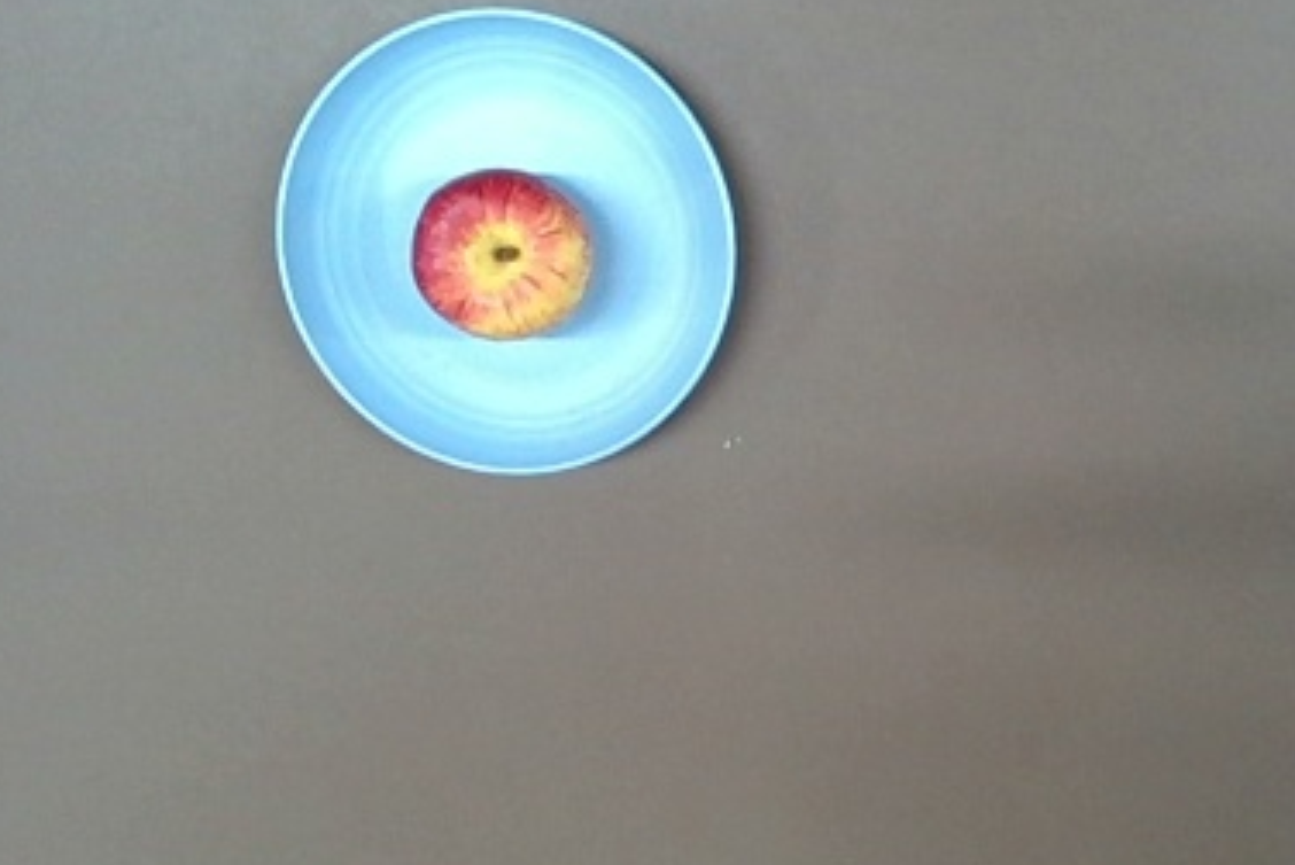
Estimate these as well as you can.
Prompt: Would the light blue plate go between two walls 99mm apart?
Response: no

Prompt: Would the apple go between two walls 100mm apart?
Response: yes

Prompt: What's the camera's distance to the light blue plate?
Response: 575mm

